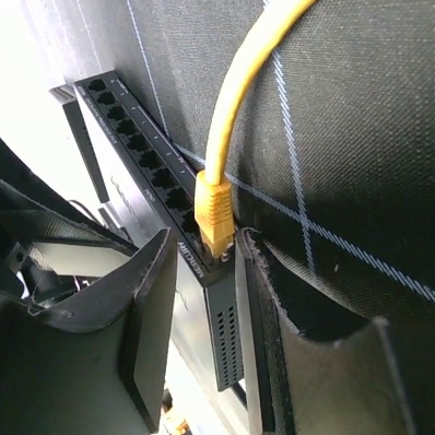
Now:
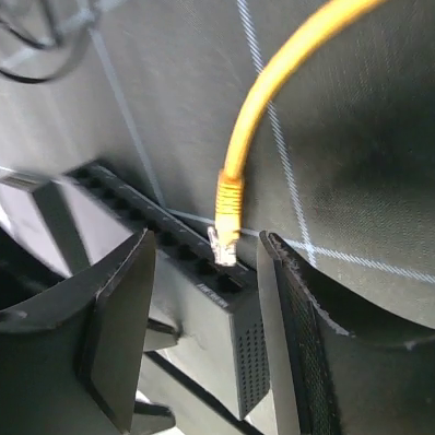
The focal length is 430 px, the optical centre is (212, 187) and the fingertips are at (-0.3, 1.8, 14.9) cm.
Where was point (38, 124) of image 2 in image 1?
[72, 30]
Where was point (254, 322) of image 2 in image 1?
[228, 307]
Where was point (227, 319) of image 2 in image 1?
[203, 291]
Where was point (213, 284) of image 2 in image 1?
[194, 244]
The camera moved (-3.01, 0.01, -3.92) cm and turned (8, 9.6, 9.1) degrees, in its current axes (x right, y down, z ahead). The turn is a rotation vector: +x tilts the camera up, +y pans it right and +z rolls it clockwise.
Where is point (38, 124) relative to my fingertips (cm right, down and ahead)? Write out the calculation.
In image 1: (72, 30)
Lens distortion: small
Corrected for the turn = (72, 30) rotated by (-8, -9.6, -9.1) degrees = (-26, 116)
Parallax in x = -26 - 38 = -64 px
Pixels from centre = -26 - 212 = -238 px
Depth = (focal length × move right - pixels from centre × move ahead) / parallax = (430 × (-3.01) - (-238) × (-3.92)) / (-64) = (-1294.3 - 932.96) / (-64) = -2227.26 / (-64) = 34.8 cm
Right of the camera = (x - centre x) × depth / focal length = (38 - 212) × 34.8 / 430 = -14.1 cm
Down from the camera = (y - centre y) × depth / focal length = (124 - 187) × 34.8 / 430 = -5.1 cm
Offset = (right, down, depth) - fingertips = (-14.1, -5.1, 34.8) - (-0.3, 1.8, 14.9) = (-13.8, -6.9, 19.9) cm
Between the fingers? no
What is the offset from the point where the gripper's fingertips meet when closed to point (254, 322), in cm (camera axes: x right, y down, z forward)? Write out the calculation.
In image 1: (228, 307)
Lens distortion: small
Corrected for the turn = (228, 307) rotated by (-8, -9.6, -9.1) degrees = (180, 377)
Parallax in x = 180 - 254 = -74 px
Pixels from centre = 180 - 212 = -32 px
Depth = (focal length × move right - pixels from centre × move ahead) / parallax = (430 × (-3.01) - (-32) × (-3.92)) / (-74) = (-1294.3 - 125.44) / (-74) = -1419.74 / (-74) = 19.2 cm
Right of the camera = (x - centre x) × depth / focal length = (254 - 212) × 19.2 / 430 = 1.9 cm
Down from the camera = (y - centre y) × depth / focal length = (322 - 187) × 19.2 / 430 = 6.0 cm
Offset = (right, down, depth) - fingertips = (1.9, 6.0, 19.2) - (-0.3, 1.8, 14.9) = (2.2, 4.2, 4.3) cm
Between the fingers? no
